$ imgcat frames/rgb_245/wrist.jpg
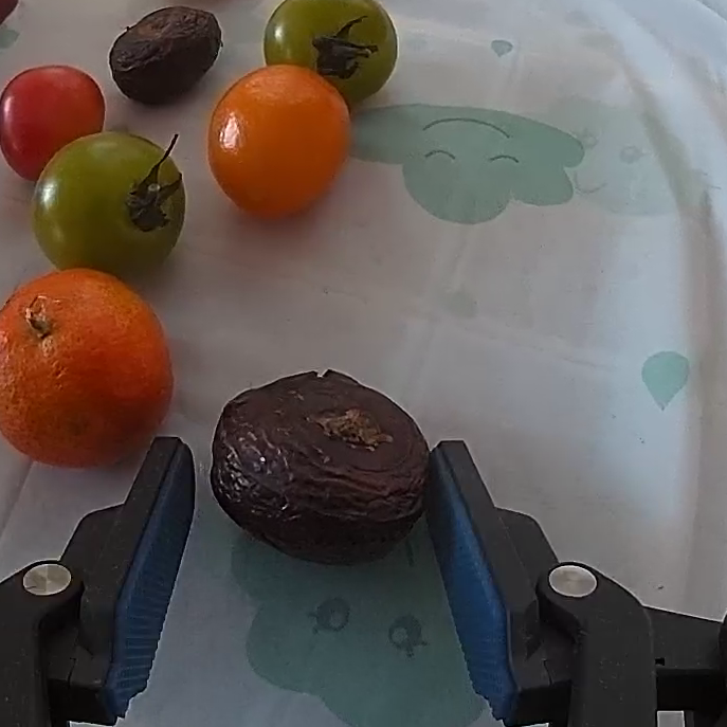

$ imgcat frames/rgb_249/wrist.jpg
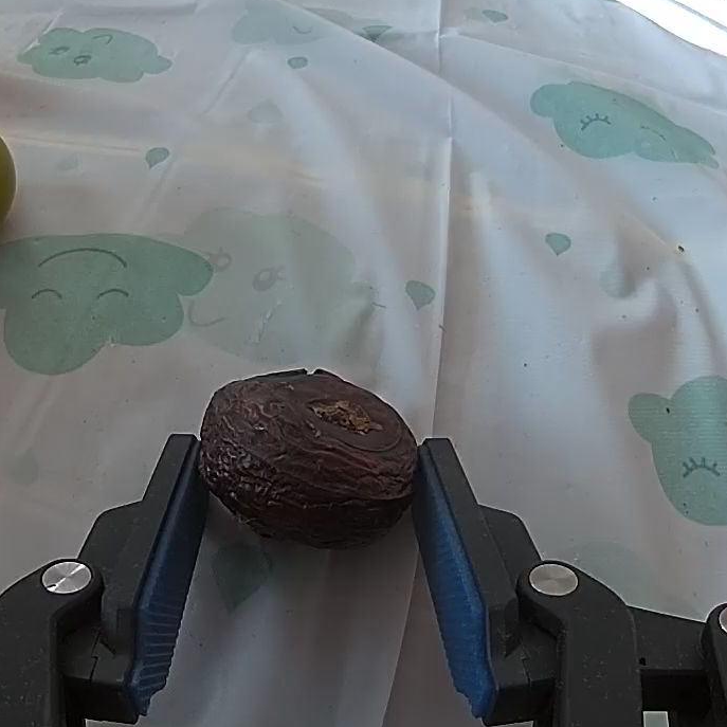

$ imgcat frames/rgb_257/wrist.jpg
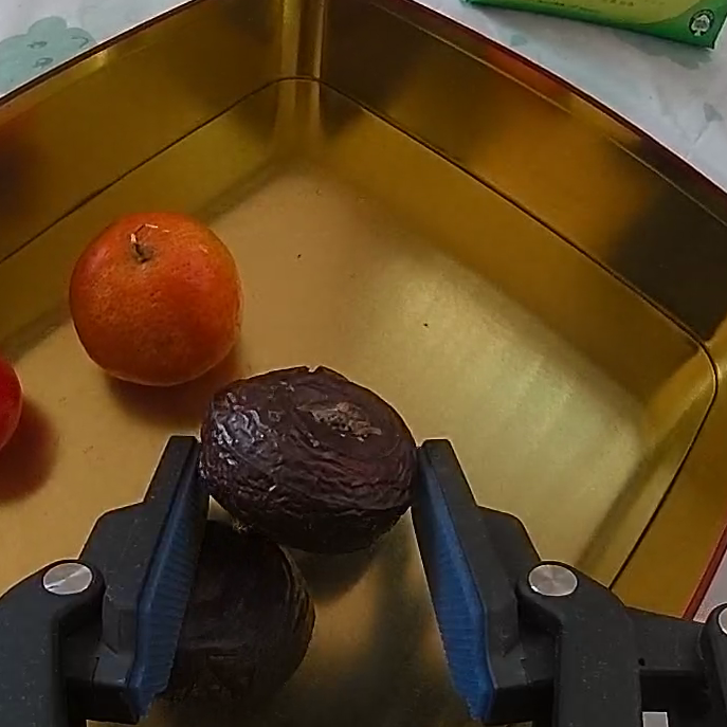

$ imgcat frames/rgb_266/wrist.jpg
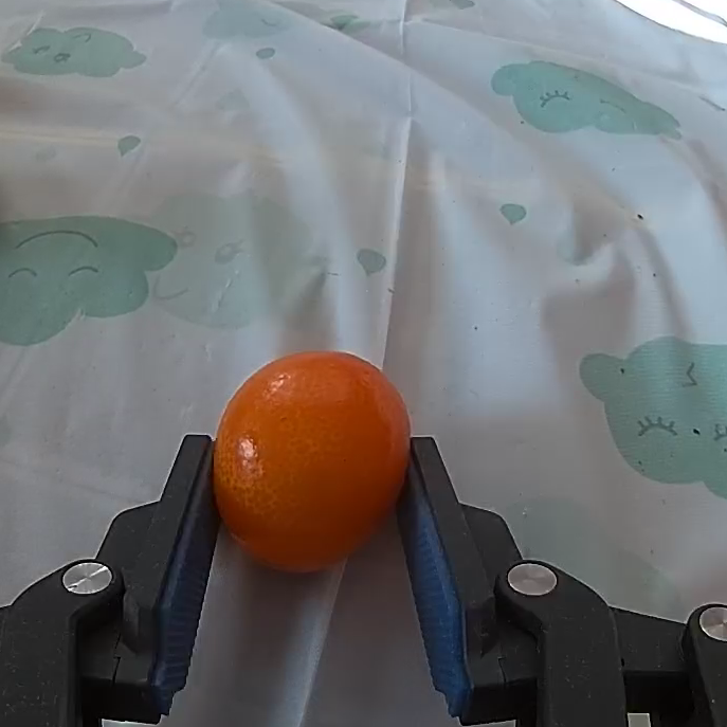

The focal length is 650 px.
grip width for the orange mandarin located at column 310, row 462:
32 mm.
